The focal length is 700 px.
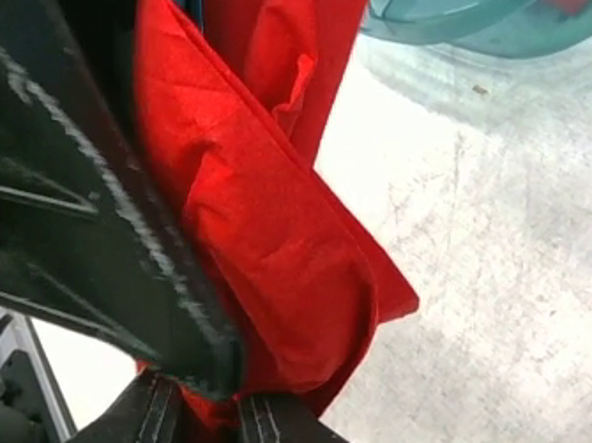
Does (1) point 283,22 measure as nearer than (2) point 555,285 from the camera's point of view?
Yes

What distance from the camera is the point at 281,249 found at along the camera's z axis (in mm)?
111

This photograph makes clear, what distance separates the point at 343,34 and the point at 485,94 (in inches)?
11.92

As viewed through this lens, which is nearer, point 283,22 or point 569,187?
point 283,22

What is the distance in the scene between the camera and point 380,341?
1.211 feet

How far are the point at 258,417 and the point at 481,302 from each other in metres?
0.259

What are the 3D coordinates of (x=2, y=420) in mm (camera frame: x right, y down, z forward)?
(-218, 149, 487)

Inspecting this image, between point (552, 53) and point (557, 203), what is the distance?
87mm

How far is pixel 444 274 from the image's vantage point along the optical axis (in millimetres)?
364

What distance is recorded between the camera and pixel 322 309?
0.115 m

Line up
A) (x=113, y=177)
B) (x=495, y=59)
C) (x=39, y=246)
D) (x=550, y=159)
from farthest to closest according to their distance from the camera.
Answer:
(x=495, y=59) → (x=550, y=159) → (x=39, y=246) → (x=113, y=177)

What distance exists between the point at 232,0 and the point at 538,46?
0.300 meters

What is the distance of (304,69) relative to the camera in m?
0.111

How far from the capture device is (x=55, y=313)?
0.409 ft

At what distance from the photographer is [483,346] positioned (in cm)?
33.4

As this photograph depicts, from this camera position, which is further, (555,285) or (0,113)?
(555,285)

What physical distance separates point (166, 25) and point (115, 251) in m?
0.036

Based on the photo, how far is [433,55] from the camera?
43.6 centimetres

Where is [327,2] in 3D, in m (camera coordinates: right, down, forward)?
(0.005, -0.034, 0.112)

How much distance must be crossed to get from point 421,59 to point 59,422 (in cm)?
37.0

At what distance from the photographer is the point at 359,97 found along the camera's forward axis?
18.19 inches

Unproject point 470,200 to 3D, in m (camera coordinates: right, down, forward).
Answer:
(0.089, -0.010, 0.375)

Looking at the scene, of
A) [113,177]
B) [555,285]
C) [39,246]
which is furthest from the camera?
[555,285]
